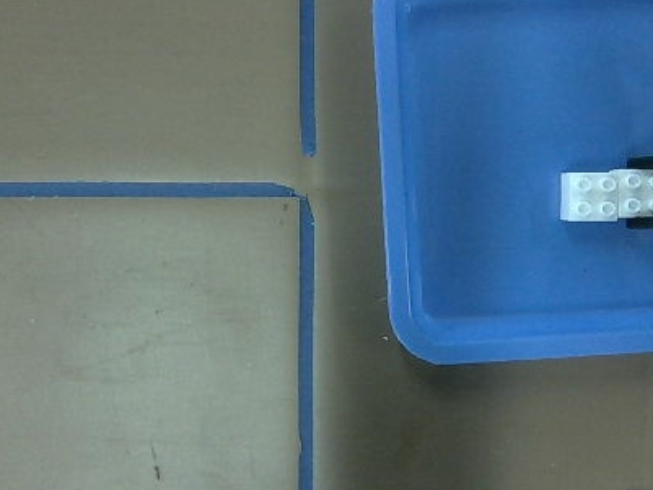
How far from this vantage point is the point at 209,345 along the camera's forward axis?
20.46 inches

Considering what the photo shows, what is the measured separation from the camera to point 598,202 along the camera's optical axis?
49.4 centimetres

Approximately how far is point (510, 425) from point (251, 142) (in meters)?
0.26

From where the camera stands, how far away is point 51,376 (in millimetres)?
520

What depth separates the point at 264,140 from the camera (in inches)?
20.11

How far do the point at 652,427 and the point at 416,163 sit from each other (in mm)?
247

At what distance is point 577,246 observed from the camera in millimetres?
515

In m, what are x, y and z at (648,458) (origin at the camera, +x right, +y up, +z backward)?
(0.225, -0.149, -0.526)

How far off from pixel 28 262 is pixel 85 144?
8.9 centimetres

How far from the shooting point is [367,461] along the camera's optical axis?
20.68 inches

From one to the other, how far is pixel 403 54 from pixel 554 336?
0.695ft

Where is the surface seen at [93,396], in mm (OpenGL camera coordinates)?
(-159, -104, -521)

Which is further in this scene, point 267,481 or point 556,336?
point 267,481

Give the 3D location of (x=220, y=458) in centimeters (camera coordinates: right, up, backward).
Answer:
(-7.3, -14.7, -52.5)

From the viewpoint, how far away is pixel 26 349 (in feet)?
1.70

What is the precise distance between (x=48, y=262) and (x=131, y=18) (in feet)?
0.57

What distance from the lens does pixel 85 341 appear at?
0.52m

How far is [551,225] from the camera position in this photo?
514mm

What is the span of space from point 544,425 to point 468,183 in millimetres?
177
